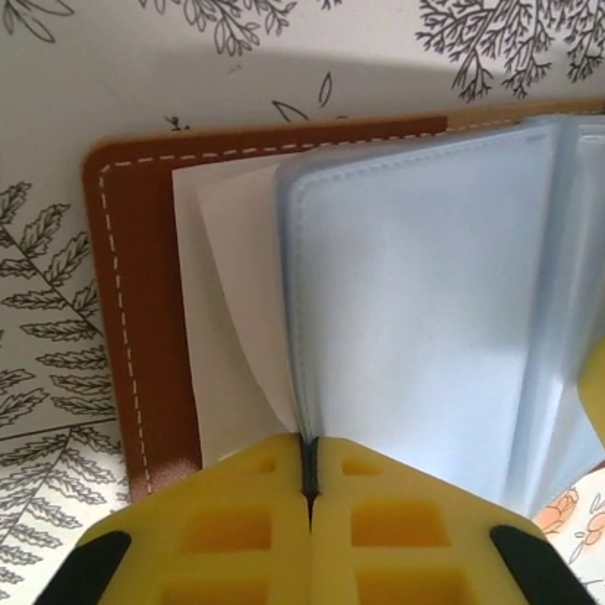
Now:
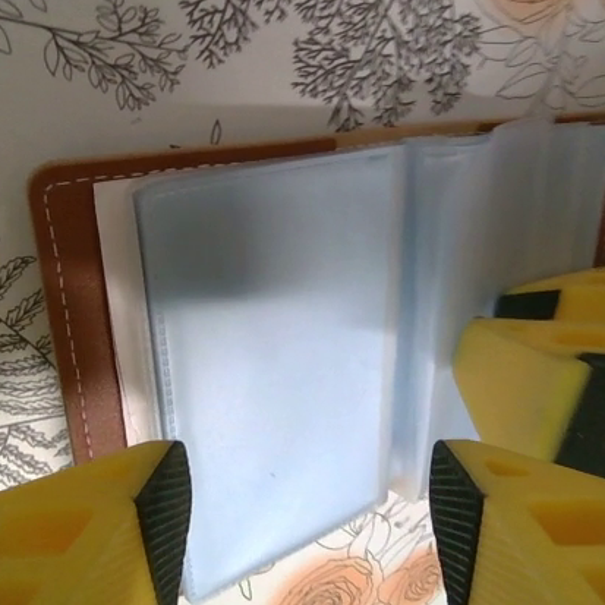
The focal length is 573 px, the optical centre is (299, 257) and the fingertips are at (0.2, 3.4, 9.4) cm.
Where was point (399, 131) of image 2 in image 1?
[535, 100]
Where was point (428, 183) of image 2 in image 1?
[578, 170]
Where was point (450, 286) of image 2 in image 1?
[587, 293]
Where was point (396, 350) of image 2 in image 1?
[525, 366]
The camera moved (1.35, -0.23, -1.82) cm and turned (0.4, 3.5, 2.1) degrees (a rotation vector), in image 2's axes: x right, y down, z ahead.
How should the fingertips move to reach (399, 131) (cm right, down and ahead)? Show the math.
Same point in image 1: (535, 100)
Lens distortion: small
Corrected for the turn = (535, 100) rotated by (-0.4, -3.5, -2.1) degrees = (489, 100)
Shift in x = 489 − 399 = 90 px
Pixels from centre = 489 − 299 = 190 px
Depth = (focal length × move right − pixels from centre × move ahead) ÷ shift = (573 × 1.35 − 190 × (-1.82)) ÷ 90 = (773.55 − (-345.8)) ÷ 90 = 1119.35 ÷ 90 = 12.4 cm
Right of the camera = (x − centre x) × depth ÷ focal length = (399 − 299) × 12.4 ÷ 573 = 2.2 cm
Down from the camera = (y − centre y) × depth ÷ focal length = (131 − 257) × 12.4 ÷ 573 = -2.7 cm
Offset = (right, down, depth) − fingertips = (2.2, -2.7, 12.4) − (0.2, 3.4, 9.4) = (2.0, -6.1, 3.0) cm
Would closing now pinch that exact spot? no
